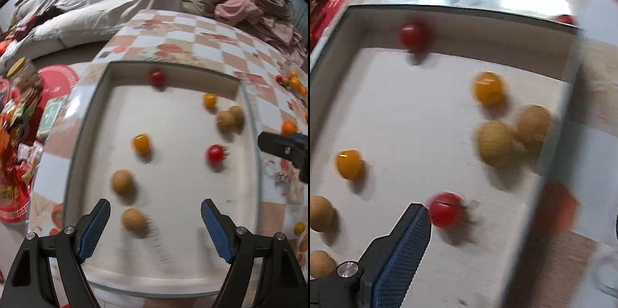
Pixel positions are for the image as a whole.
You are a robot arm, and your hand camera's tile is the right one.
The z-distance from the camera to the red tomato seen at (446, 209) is 172 millimetres.
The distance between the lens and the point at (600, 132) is 171 millimetres.
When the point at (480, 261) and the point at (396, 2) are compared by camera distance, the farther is the point at (396, 2).
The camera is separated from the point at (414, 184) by 204 millimetres.
